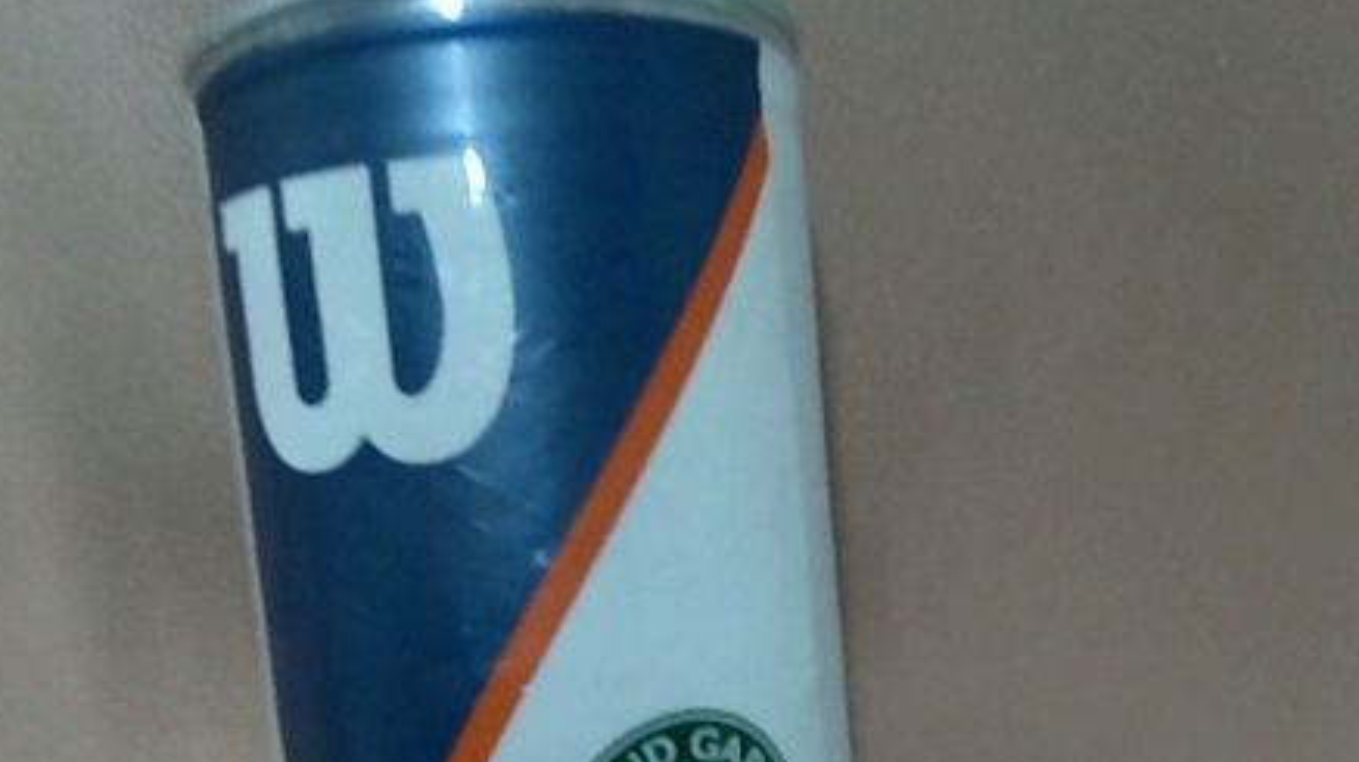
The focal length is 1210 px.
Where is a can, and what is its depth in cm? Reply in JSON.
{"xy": [505, 166], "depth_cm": 11.8}
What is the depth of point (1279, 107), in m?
0.203
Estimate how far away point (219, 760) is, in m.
0.197
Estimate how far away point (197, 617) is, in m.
0.195
